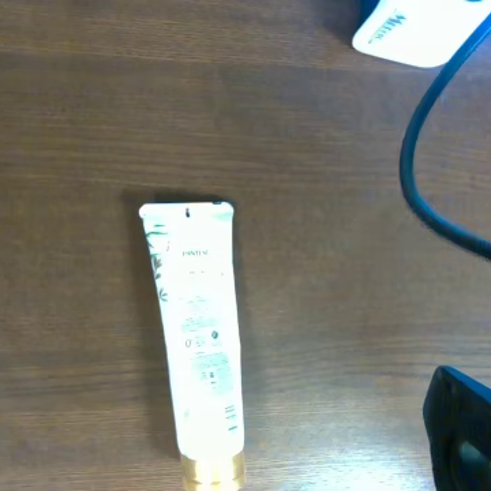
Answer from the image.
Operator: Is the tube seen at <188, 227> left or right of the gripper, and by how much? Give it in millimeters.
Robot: right 7
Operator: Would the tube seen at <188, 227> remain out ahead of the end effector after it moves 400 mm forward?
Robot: no
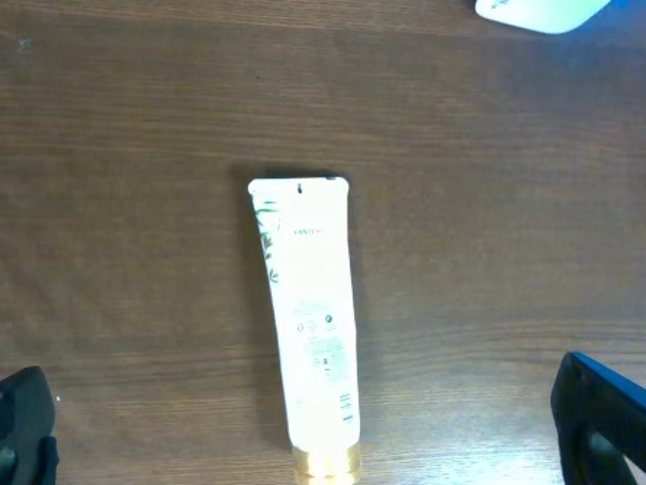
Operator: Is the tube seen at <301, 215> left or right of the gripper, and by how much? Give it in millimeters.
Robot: right 7
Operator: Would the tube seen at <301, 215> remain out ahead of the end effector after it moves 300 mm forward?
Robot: no
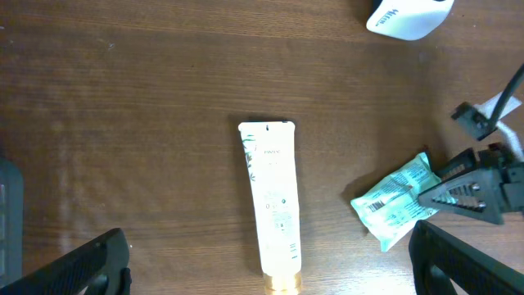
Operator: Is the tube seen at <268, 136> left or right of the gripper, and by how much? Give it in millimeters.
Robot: right 7
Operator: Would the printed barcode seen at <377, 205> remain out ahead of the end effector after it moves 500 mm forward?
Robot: no
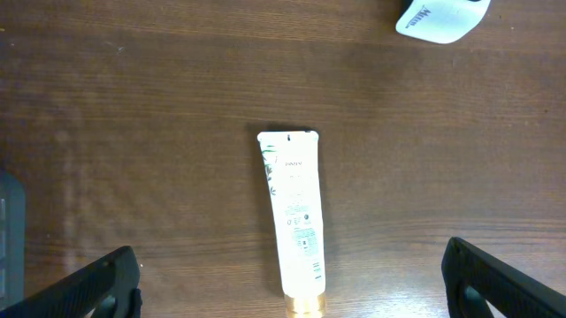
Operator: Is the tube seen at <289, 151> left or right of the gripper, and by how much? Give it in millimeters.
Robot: right 7
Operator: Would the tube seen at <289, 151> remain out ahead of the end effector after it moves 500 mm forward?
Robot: no
